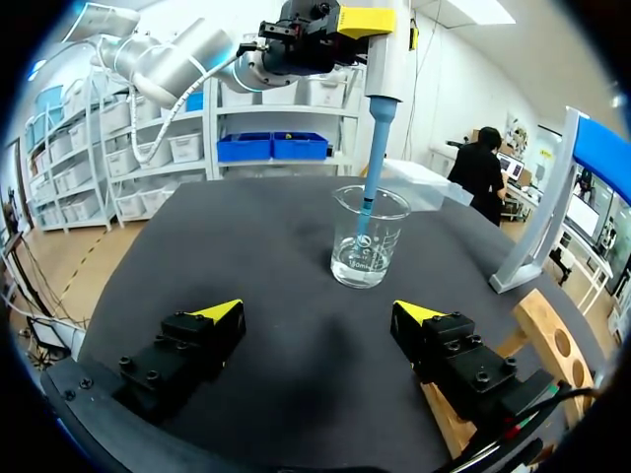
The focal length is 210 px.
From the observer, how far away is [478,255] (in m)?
0.249

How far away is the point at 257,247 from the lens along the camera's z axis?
0.233 meters

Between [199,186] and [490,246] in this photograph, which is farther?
[199,186]

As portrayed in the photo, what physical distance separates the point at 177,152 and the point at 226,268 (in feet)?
5.530

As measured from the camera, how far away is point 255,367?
0.118 meters

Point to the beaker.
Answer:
(368,236)

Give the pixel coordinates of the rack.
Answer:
(543, 330)

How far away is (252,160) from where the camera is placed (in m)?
1.442

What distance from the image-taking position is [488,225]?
34.4 cm

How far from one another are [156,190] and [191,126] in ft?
2.332

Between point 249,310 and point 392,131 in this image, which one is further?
point 392,131

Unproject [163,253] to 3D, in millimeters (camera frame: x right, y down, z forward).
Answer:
(-192, 28, 202)

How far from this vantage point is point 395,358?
0.427 ft

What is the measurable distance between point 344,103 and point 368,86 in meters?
1.966

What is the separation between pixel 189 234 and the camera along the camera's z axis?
0.242m

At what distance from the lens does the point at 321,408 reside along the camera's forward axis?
0.317ft

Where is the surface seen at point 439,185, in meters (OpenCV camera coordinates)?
(0.223, -0.084, 0.338)

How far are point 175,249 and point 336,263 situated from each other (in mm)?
194

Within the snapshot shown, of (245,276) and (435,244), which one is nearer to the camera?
(245,276)
